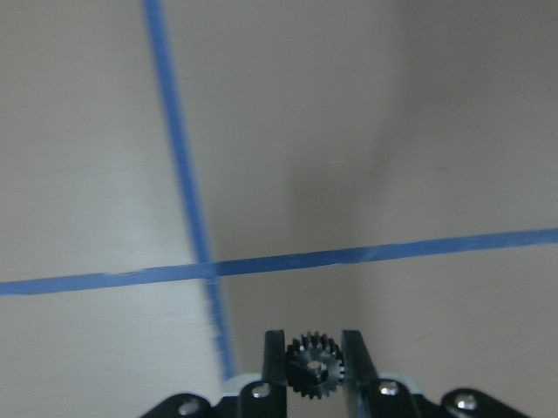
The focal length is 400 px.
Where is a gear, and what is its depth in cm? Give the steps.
Position in the image: (315, 359)
Edge pixels: (315, 333), (315, 395)
Apparent size = 395 - 333 = 62 px
True size ≈ 2.2 cm
Distance = focal length * true size / apparent size = 400 * 2.2 / 62 = 14.2 cm
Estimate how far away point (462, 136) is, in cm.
23.8
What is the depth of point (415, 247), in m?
0.254
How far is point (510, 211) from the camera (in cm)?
24.8
